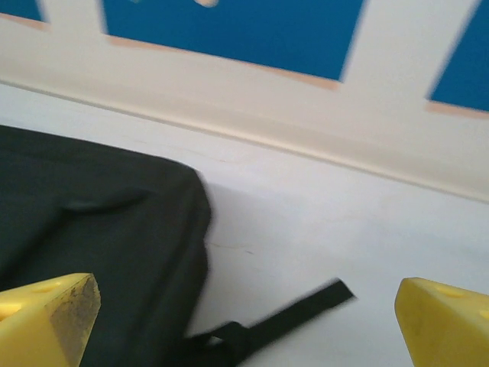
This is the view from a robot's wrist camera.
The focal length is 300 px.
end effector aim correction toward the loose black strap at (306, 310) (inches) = right by 2.3, down by 6.7
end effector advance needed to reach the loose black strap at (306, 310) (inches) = 5.4
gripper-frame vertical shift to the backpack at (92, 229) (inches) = down by 2.1
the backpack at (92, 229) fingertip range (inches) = 6.4
